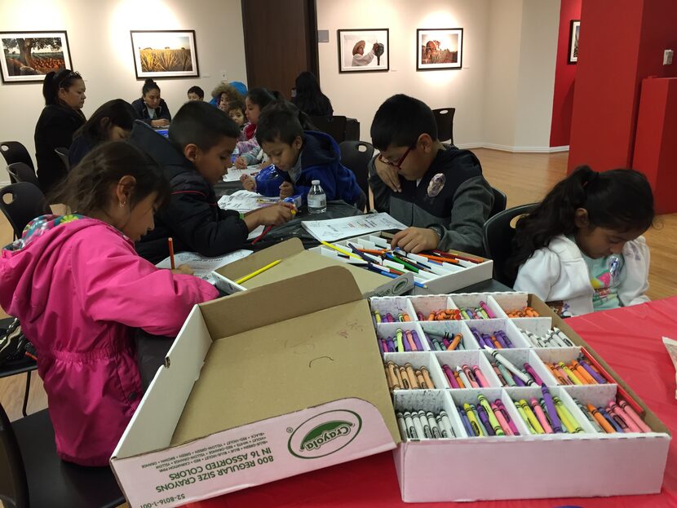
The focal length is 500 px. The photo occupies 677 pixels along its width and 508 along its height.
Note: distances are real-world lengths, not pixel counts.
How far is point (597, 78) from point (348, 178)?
3.69 meters

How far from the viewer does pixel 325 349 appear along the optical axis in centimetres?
78

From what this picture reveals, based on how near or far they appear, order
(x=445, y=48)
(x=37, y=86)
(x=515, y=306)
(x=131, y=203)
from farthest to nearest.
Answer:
(x=445, y=48) > (x=37, y=86) > (x=131, y=203) > (x=515, y=306)

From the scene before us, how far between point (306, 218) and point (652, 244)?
121 inches

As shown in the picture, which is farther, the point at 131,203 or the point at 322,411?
the point at 131,203

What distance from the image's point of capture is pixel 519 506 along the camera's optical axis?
59cm

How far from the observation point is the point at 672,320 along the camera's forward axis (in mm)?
1051

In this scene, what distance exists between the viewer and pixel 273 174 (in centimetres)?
258

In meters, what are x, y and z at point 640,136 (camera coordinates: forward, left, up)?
(4.42, -2.69, 1.04)

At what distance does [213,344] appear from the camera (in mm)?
855

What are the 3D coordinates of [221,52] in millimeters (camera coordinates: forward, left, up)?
(6898, 1623, 2794)

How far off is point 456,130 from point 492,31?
1676 mm

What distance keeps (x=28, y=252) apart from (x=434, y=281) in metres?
0.85

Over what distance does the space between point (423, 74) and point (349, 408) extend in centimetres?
839

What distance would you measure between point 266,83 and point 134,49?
1.75 metres

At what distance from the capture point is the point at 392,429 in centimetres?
58

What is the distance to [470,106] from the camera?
340 inches

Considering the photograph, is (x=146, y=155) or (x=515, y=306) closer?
(x=515, y=306)

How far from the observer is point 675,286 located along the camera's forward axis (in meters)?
2.98

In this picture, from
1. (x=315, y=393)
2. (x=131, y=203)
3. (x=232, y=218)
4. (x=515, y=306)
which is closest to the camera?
(x=315, y=393)

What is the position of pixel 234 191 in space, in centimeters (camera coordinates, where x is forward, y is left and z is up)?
(279, 58, 35)

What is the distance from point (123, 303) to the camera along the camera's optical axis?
939 millimetres

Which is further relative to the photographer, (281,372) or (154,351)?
(154,351)
